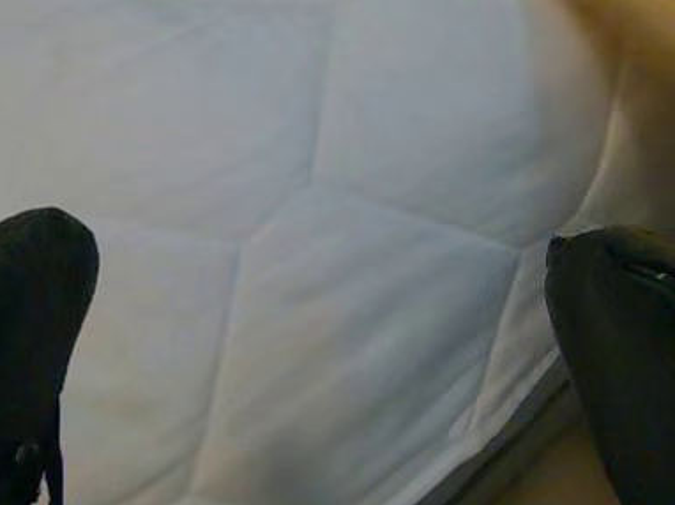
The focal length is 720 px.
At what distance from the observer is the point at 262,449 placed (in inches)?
9.68

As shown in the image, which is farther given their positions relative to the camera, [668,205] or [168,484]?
[668,205]

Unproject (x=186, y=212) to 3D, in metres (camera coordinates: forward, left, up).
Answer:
(0.252, 0.054, 0.014)

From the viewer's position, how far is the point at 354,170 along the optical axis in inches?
10.33

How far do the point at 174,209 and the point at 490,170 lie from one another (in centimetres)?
11.8

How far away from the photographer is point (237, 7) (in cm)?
29.0

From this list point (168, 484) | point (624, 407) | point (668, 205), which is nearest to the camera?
point (624, 407)

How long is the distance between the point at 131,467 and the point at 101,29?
0.18 m

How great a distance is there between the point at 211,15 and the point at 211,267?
112 millimetres

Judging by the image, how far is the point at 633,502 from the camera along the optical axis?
8.3 centimetres

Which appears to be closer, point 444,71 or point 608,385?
point 608,385

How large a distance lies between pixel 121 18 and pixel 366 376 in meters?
0.18

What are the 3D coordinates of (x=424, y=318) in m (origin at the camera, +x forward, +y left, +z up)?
(0.266, -0.031, -0.023)

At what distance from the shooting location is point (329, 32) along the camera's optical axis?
0.28m

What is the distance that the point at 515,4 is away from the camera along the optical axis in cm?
29.0

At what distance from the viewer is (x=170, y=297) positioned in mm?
243

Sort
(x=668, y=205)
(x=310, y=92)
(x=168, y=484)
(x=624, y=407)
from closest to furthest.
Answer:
(x=624, y=407), (x=168, y=484), (x=310, y=92), (x=668, y=205)

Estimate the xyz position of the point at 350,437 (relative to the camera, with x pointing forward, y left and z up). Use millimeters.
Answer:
(260, -4, -64)

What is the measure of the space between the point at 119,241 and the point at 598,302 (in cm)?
18.9

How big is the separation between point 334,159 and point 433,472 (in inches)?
4.96

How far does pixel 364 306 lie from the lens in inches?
10.09

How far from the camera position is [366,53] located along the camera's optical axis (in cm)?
27.8
